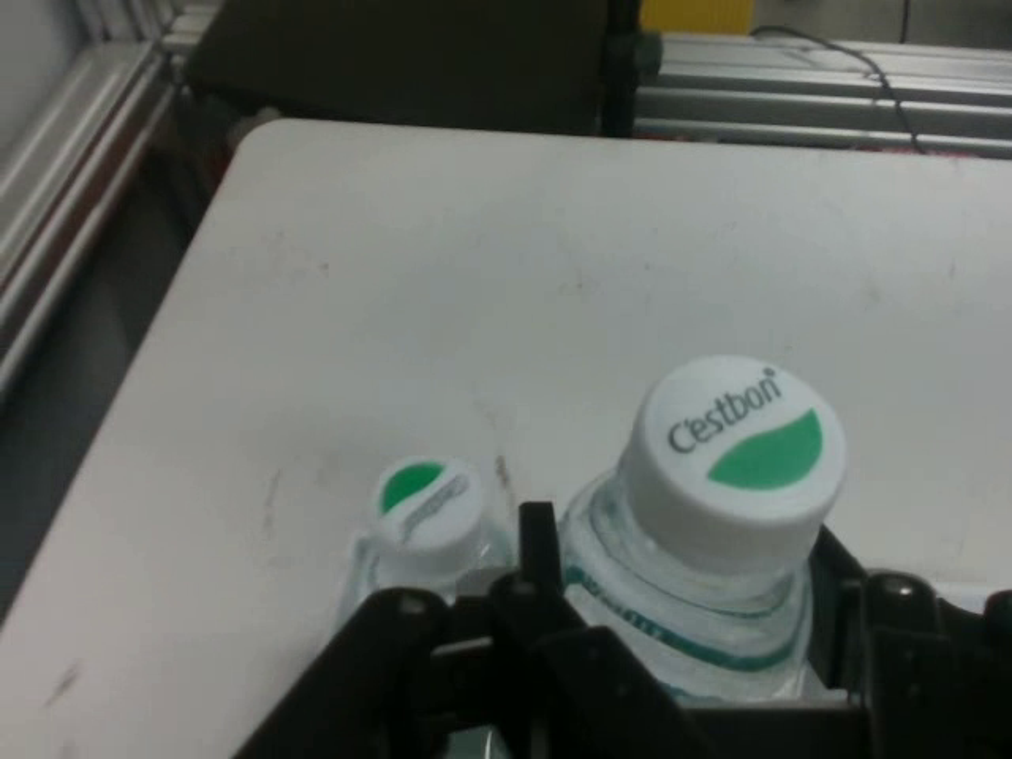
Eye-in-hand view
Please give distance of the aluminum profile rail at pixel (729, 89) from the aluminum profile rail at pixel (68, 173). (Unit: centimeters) 51.2 cm
